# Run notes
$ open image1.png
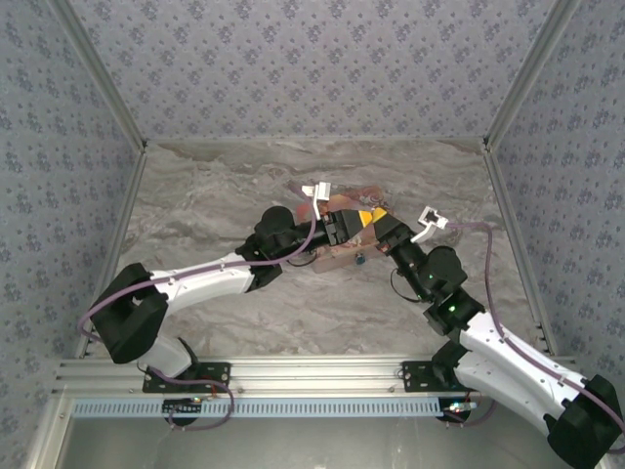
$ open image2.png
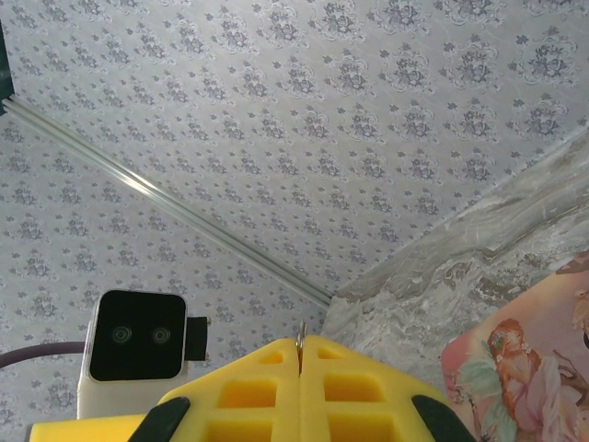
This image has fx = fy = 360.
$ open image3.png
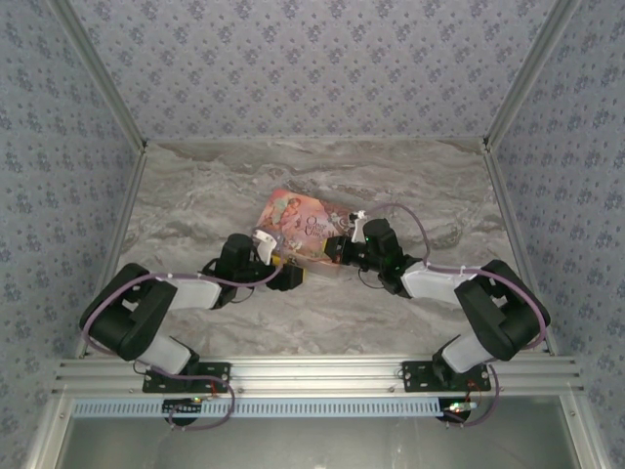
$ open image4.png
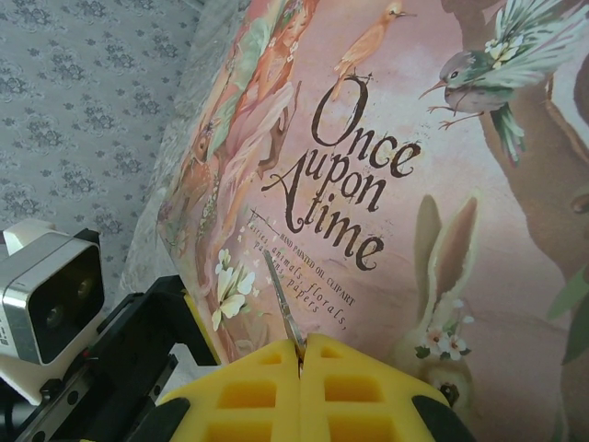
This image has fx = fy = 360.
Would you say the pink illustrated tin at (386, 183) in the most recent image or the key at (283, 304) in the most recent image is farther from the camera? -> The key
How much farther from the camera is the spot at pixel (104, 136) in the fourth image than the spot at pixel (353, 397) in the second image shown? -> 21.7 inches
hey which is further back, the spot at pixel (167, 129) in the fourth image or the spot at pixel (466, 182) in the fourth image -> The spot at pixel (167, 129) in the fourth image
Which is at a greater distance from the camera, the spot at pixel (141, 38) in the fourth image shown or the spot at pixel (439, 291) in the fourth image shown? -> The spot at pixel (141, 38) in the fourth image shown
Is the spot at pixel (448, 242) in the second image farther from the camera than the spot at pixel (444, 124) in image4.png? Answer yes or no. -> Yes
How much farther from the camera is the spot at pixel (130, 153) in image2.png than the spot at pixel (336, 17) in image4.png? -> 28.7 inches
